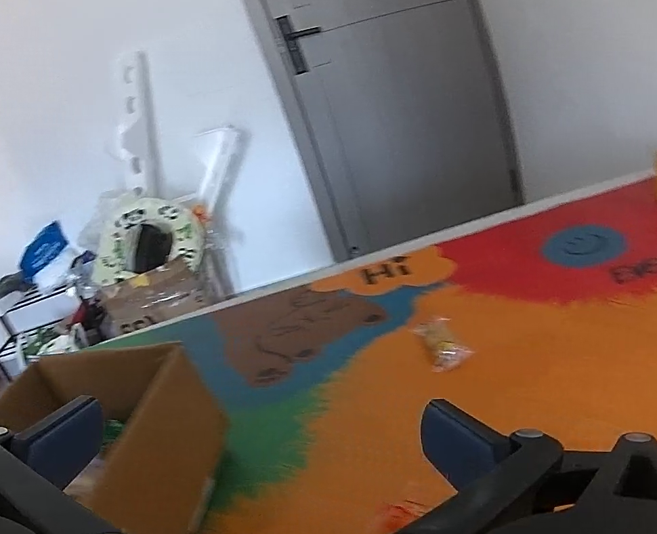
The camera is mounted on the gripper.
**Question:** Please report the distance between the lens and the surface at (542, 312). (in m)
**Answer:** approx. 0.40 metres

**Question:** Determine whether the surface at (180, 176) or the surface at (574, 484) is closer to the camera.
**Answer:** the surface at (574, 484)

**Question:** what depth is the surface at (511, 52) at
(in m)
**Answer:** approx. 1.64 metres

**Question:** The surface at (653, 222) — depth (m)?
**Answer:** approx. 0.47 metres

